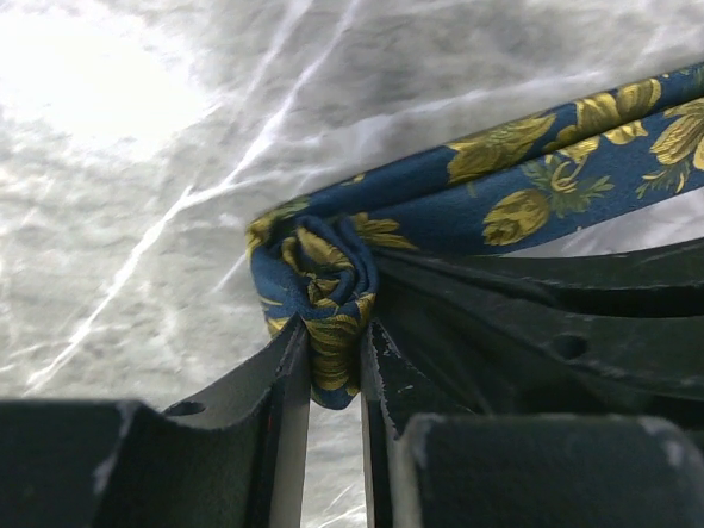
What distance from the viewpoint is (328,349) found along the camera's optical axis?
11.0 centimetres

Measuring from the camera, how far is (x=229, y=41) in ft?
0.439

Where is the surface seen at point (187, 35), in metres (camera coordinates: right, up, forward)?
(-0.046, 0.064, 0.131)

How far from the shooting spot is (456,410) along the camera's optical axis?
0.246 feet

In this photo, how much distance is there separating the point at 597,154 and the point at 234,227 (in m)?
0.131

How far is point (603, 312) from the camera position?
124 mm

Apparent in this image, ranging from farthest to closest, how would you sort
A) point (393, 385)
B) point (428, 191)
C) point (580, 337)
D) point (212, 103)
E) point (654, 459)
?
1. point (428, 191)
2. point (212, 103)
3. point (580, 337)
4. point (393, 385)
5. point (654, 459)

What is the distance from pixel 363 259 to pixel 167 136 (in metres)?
0.072

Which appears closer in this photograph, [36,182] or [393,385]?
[393,385]

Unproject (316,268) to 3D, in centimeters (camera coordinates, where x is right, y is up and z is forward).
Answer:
(-1.1, -0.2, 14.9)

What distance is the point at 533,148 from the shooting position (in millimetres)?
163

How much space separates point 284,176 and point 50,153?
0.071 m

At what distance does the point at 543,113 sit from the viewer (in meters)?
0.159

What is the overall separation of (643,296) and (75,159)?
166 mm

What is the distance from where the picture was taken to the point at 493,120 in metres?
0.159

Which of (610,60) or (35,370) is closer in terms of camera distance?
(610,60)

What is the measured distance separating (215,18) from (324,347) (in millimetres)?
96

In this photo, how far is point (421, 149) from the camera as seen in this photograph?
161 mm

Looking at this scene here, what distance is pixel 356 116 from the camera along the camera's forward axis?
151mm

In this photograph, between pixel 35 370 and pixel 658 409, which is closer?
pixel 658 409

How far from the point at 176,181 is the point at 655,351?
0.141 metres

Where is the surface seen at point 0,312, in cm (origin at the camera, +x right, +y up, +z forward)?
(-12.7, -1.8, 16.8)

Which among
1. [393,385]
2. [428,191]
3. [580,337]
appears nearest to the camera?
[393,385]
